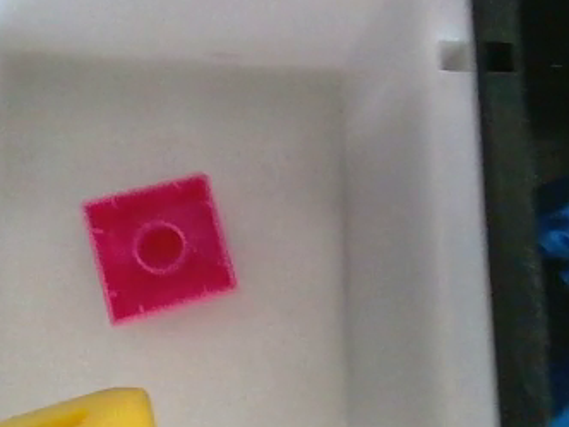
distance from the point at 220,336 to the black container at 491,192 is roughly 10 centimeters
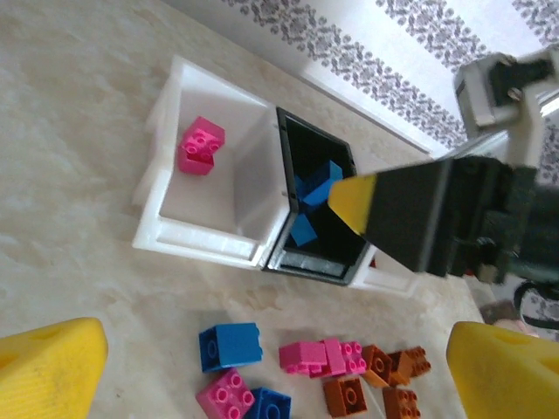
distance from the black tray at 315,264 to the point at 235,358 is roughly 13 centimeters
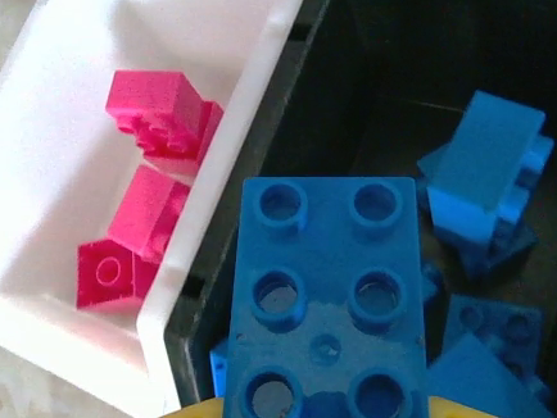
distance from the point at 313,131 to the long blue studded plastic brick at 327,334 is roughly 11 centimeters
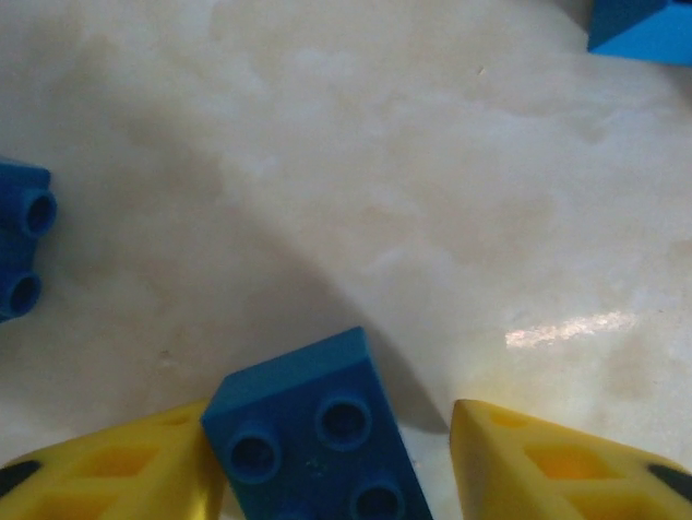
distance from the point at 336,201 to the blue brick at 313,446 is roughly 5 centimeters
